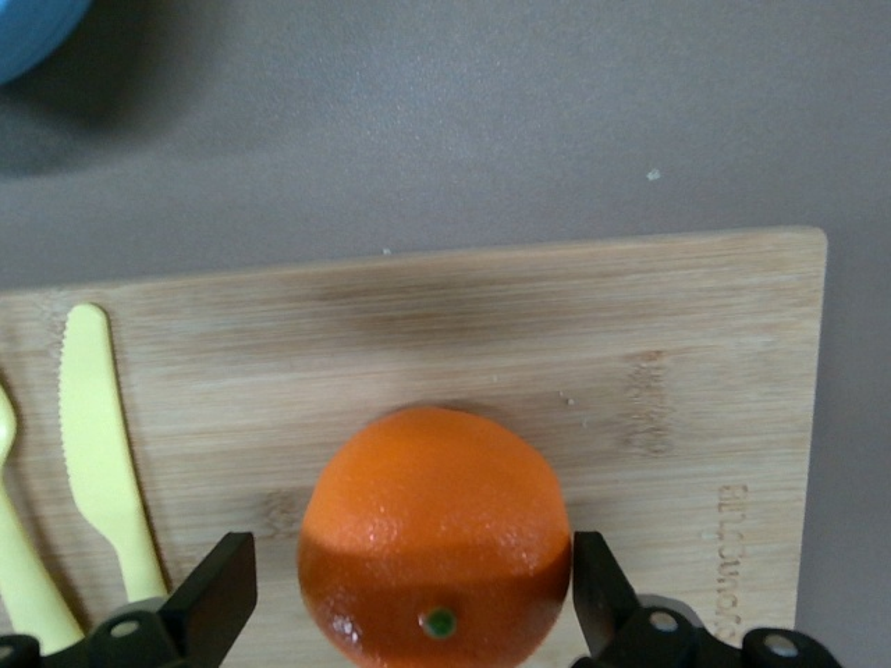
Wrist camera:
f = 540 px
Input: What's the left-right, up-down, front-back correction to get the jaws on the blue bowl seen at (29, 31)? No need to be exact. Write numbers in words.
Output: left: eight centimetres, up: fourteen centimetres and back: three centimetres
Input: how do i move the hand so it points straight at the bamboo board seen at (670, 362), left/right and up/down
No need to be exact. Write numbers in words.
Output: right: eight centimetres and up: five centimetres
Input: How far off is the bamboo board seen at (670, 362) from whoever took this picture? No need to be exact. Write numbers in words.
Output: seventeen centimetres
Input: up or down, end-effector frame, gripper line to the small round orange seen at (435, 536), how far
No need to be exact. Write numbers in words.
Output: up: two centimetres
